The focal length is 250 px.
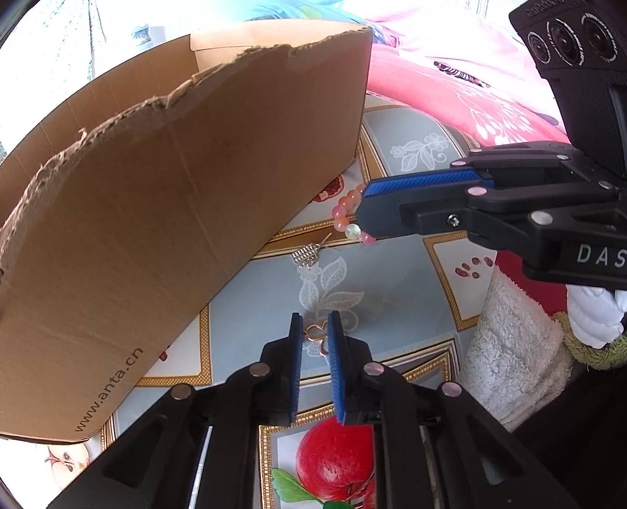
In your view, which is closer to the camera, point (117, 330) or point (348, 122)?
point (117, 330)

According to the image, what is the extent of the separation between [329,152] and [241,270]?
0.095m

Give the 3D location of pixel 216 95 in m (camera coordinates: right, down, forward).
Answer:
(-0.032, -0.053, 0.067)

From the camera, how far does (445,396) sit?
6.0 cm

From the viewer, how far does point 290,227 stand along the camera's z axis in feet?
0.544

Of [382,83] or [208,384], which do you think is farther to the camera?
[382,83]

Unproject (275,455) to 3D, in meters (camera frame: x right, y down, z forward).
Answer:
(-0.018, 0.097, 0.093)

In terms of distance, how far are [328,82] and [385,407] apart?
5.63 inches

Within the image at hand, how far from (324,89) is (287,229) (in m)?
0.091

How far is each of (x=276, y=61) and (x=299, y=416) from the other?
0.157 m

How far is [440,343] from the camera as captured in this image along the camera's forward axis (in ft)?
0.409

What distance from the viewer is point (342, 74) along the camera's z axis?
114 millimetres

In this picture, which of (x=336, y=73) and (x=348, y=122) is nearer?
(x=336, y=73)

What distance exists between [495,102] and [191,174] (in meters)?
0.440

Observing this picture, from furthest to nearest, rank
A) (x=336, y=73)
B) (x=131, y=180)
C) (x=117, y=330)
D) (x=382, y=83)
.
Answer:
(x=382, y=83)
(x=336, y=73)
(x=117, y=330)
(x=131, y=180)

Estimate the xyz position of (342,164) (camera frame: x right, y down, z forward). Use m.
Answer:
(0.022, -0.070, 0.187)

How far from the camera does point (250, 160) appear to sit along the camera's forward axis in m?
0.102

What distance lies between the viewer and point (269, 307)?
136 millimetres

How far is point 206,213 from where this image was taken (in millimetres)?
97

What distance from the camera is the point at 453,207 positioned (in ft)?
0.256

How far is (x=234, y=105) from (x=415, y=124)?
0.198 m

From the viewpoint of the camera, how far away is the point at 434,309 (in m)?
0.136

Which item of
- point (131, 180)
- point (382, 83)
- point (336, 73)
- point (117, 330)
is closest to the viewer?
point (131, 180)
